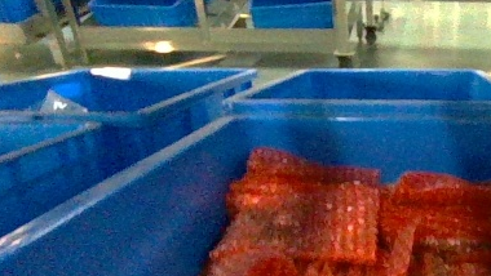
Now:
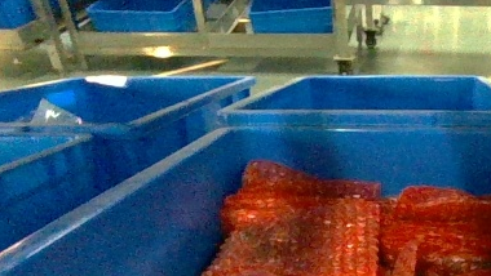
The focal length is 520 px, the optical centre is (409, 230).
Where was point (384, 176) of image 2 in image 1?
[383, 163]
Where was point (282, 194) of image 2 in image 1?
[285, 179]
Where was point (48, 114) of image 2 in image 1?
[55, 104]
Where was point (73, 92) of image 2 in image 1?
[78, 83]
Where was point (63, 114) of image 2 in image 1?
[70, 104]
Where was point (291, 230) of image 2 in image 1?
[294, 213]
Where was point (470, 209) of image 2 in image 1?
[466, 194]
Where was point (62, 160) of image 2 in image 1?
[74, 146]
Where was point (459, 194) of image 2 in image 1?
[455, 180]
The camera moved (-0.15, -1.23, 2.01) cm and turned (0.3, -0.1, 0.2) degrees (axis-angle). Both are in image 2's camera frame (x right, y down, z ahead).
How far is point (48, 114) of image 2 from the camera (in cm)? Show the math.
Same point in image 1: (55, 104)
Lens distortion: small
Without the rotation = (55, 104) rotated by (-0.3, 0.1, -0.2) degrees = (56, 108)
Disparity in x = 56 - 48 = 8 px, too small to triangulate
Estimated depth ≈ 77.2 cm
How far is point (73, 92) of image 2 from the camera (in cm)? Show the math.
Same point in image 1: (78, 83)
Lens distortion: small
Without the rotation = (78, 83) rotated by (-0.3, 0.1, -0.2) degrees = (79, 87)
Disparity in x = 79 - 73 = 6 px, too small to triangulate
Estimated depth ≈ 95.7 cm
